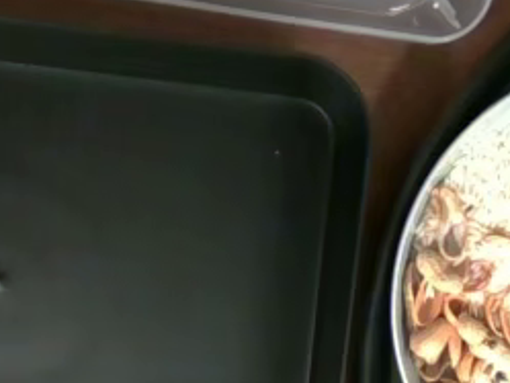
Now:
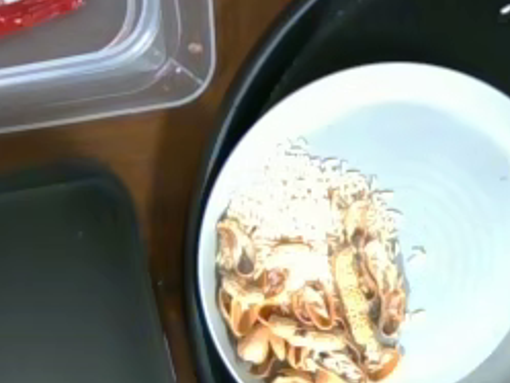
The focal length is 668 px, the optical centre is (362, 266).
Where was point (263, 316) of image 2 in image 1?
[452, 310]
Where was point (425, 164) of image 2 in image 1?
out of view
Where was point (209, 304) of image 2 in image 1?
[398, 278]
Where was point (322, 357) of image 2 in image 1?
[498, 378]
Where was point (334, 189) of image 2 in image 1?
out of view
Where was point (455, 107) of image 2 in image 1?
out of view
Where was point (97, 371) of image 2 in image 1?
[233, 320]
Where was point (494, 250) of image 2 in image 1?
out of view
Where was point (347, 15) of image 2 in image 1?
out of view
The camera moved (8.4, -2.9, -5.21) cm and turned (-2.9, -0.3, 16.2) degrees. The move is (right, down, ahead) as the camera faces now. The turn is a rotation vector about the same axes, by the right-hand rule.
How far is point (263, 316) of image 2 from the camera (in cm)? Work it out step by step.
Same point in image 1: (452, 310)
Lens distortion: small
With the camera's turn undone = (452, 310) rotated by (2.9, 0.3, -16.2) degrees = (459, 249)
Parallax in x = 459 - 263 = 196 px
Pixels from centre = 459 - 362 = 97 px
Depth = (focal length * move right - pixels from centre * move ahead) / parallax = (668 * 8.4 - 97 * (-5.21)) / 196 = (5611.2 - (-505.37)) / 196 = 6116.57 / 196 = 31.2 cm
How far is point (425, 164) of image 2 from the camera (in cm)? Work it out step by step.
Same point in image 1: out of view, so can't triangulate
Estimated depth ~ 32.5 cm
